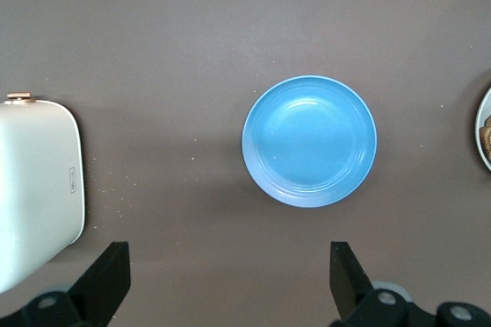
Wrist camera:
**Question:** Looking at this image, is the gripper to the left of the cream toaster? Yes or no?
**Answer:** No.

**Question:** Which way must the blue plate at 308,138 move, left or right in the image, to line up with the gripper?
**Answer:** Left.

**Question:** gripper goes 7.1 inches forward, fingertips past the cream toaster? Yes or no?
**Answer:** No.

